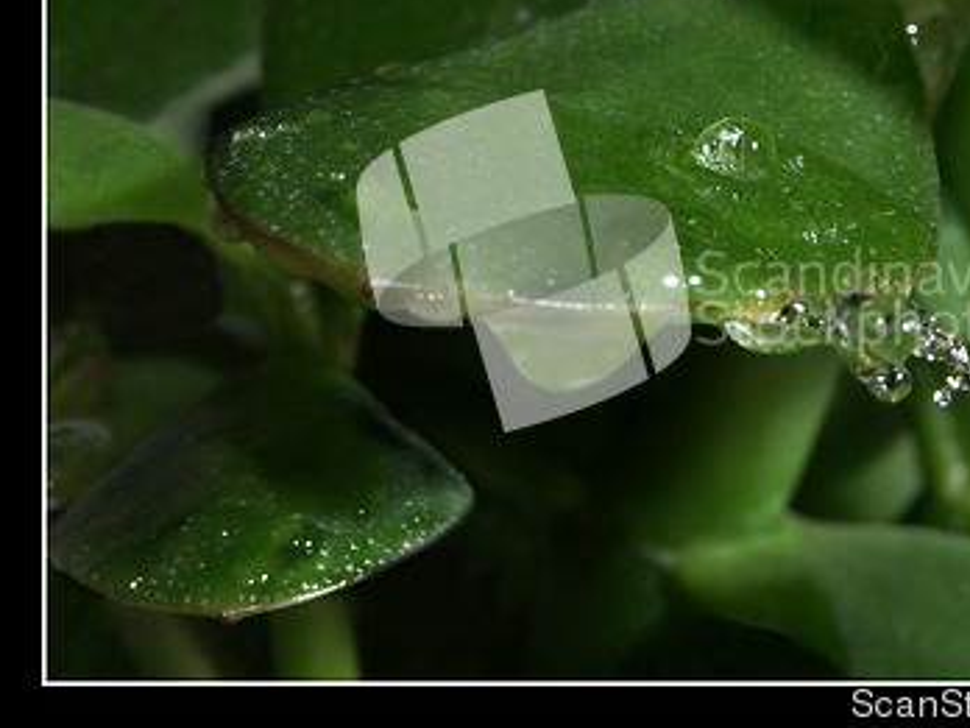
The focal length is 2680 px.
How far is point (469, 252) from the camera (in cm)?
12.9
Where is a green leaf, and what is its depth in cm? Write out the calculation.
Pixel: (650, 129)
Endpoints: (216, 152), (918, 118)
Size in the image = √((918 - 216)² + (152 - 118)²) = 703 px
Physical size ≈ 3.6 cm
Distance = focal length · physical size / size in the image = 2680 · 3.6 / 703 = 13.7 cm
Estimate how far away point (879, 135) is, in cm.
14.2
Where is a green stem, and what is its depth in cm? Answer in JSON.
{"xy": [316, 640], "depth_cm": 16.0}
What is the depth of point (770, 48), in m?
0.149
